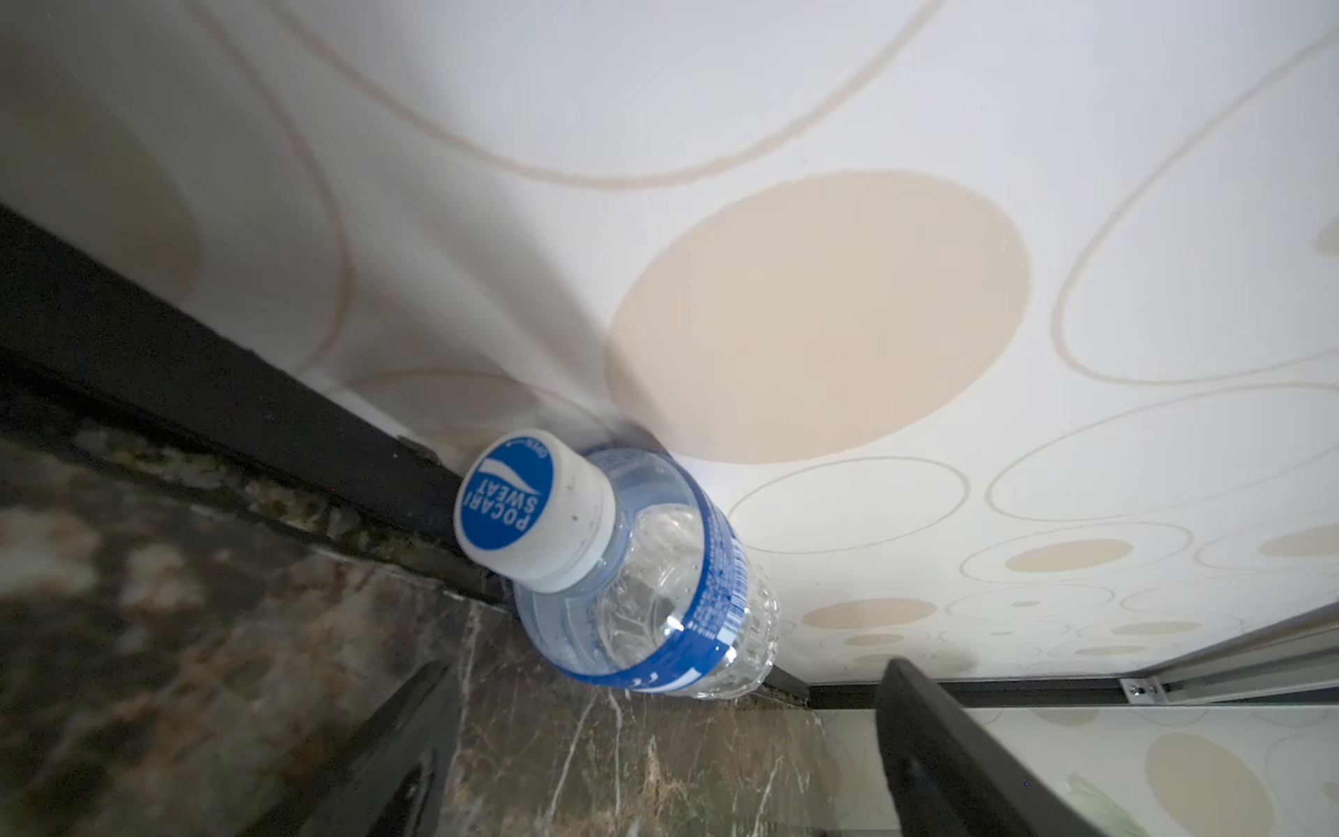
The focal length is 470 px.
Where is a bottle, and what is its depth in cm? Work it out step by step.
Location: (648, 608)
Opposite edges: (529, 637), (709, 502)
Size in the image = sqrt((709 - 529)**2 + (637 - 502)**2) = 225 px
Actual size ~ 6.0 cm
Distance = focal length * actual size / size in the image = 470 * 6.0 / 225 = 12.5 cm
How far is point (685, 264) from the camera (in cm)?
9.8
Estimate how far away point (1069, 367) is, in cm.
12.9
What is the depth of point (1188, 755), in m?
0.578
